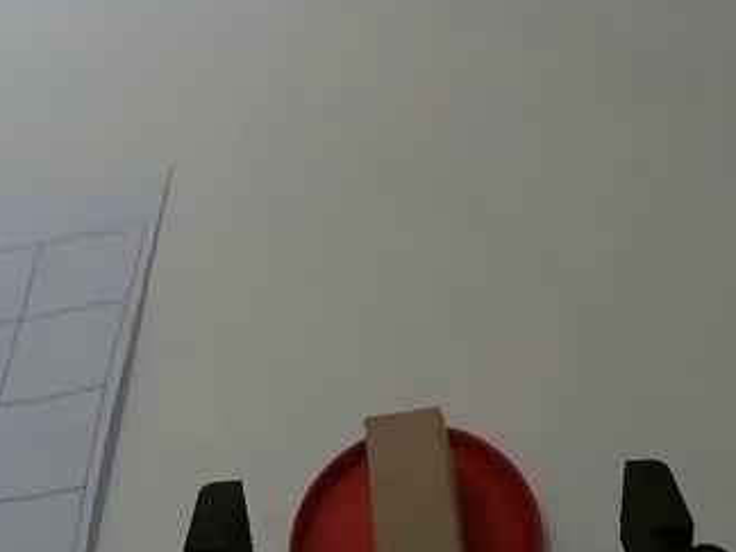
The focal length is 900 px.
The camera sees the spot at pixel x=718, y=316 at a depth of 25.9 centimeters.
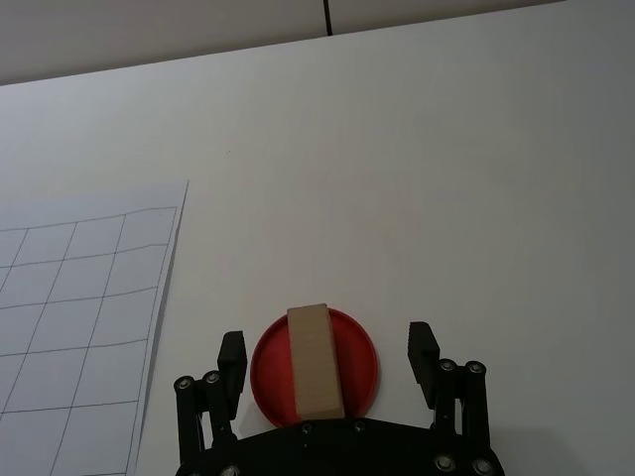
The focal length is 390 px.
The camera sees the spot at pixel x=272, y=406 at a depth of 19.4 centimeters.
